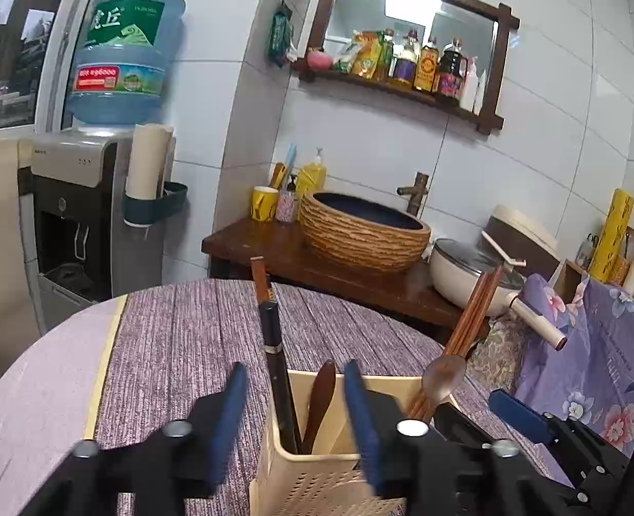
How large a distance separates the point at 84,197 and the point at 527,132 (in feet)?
4.611

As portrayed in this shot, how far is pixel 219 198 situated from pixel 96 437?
0.699 meters

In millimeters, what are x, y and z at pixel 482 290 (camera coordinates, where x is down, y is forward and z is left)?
(24, 234, -136)

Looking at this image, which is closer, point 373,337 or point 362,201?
point 373,337

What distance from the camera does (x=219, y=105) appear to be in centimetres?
73.2

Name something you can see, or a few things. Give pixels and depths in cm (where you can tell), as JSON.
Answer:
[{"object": "grey dispenser", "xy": [74, 219], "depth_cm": 59.4}, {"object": "blue water bottle", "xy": [123, 52]}]

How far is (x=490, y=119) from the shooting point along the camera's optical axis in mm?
907

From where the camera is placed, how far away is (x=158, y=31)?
54.5 cm

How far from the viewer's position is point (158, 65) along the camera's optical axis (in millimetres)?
610

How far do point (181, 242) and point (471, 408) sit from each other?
84.1cm

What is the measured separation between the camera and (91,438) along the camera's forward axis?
0.728ft

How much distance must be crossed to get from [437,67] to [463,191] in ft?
1.486

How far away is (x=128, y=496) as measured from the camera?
18.3 centimetres

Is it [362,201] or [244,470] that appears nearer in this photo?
[244,470]

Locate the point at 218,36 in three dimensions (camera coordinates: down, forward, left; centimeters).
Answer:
(-59.9, 66.5, 24.6)

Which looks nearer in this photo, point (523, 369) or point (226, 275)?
point (523, 369)

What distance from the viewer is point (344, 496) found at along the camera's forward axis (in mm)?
176

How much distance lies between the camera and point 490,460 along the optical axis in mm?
59
